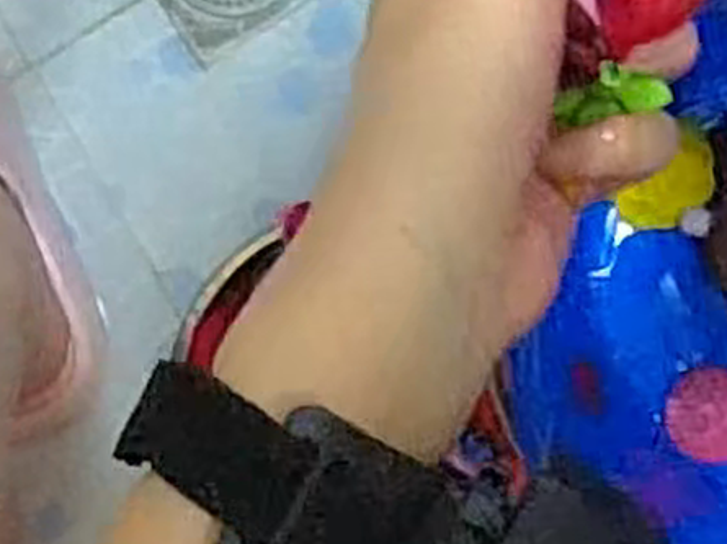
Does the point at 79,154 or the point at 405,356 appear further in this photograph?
the point at 79,154

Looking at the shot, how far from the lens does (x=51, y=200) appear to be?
722 millimetres

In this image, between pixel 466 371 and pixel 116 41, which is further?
pixel 116 41

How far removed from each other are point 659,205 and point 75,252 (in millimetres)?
318

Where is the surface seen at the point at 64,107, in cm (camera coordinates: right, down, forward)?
(-16.9, -9.3, 72.1)

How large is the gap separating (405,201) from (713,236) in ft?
1.545

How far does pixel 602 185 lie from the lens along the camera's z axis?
29.5cm

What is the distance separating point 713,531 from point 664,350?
9.7cm

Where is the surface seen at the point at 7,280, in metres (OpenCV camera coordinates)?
(-0.173, 0.004, 0.624)

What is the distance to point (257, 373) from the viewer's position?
24.8 cm

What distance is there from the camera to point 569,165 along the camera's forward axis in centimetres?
29.2

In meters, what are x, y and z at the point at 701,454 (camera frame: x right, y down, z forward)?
(0.176, 0.095, 0.696)

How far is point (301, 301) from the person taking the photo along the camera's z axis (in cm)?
24.9

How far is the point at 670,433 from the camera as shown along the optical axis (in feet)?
2.278

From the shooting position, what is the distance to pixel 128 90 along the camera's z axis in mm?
721

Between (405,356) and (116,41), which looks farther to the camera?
(116,41)

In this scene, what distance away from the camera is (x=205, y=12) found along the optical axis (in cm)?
71.5

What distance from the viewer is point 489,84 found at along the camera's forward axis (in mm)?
252

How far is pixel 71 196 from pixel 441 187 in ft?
1.669

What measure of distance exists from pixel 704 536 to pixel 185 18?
39.2 cm
